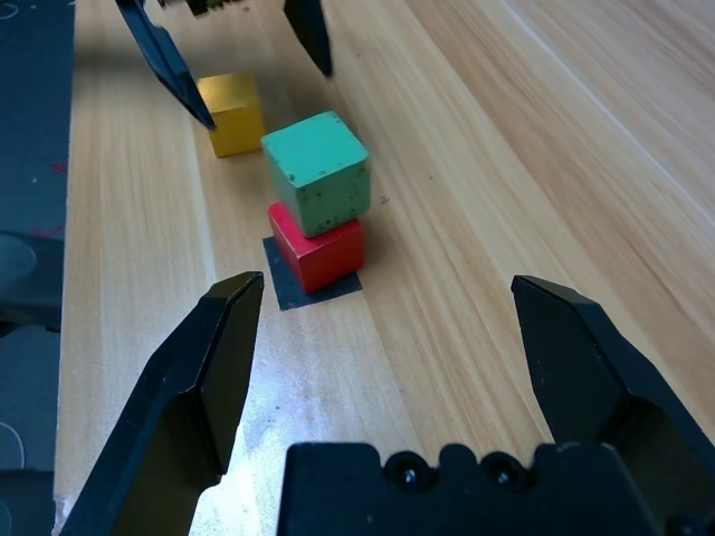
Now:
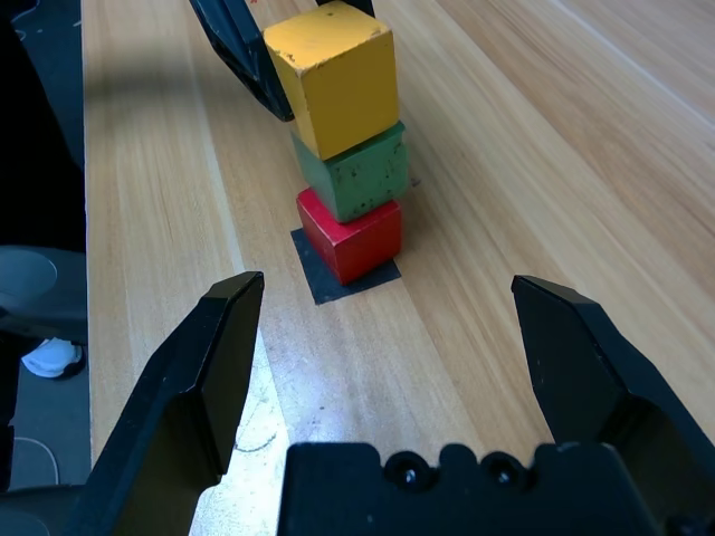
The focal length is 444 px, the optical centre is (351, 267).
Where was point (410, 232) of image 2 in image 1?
[374, 247]
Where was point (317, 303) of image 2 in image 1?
[282, 309]
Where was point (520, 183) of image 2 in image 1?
[481, 208]
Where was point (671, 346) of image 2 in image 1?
hidden
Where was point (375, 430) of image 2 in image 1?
[325, 431]
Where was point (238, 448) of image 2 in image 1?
hidden
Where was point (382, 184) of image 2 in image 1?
[346, 204]
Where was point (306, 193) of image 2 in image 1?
[277, 206]
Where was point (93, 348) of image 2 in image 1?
[65, 339]
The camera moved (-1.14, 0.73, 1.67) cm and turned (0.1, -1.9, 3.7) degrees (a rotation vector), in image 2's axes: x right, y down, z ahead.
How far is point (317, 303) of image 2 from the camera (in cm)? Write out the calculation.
In image 1: (282, 309)
Lens distortion: small
With the camera's turn undone = (282, 309) rotated by (-0.1, 1.9, -3.7) degrees = (300, 313)
Disparity in x = 300 - 317 = -17 px
Pixels from centre = 300 - 351 = -51 px
Depth = (focal length * move right - pixels from centre * move ahead) / disparity = (444 * (-1.14) - (-51) * 1.67) / (-17) = (-506.16 - (-85.17)) / (-17) = -420.99 / (-17) = 24.8 cm
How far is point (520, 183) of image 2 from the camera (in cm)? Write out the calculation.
In image 1: (481, 208)
Lens distortion: small
With the camera's turn undone = (481, 208) rotated by (-0.1, 1.9, -3.7) degrees = (493, 199)
Disparity in x = 493 - 520 = -27 px
Pixels from centre = 493 - 351 = 142 px
Depth = (focal length * move right - pixels from centre * move ahead) / disparity = (444 * (-1.14) - 142 * 1.67) / (-27) = (-506.16 - 237.14) / (-27) = -743.3 / (-27) = 27.5 cm
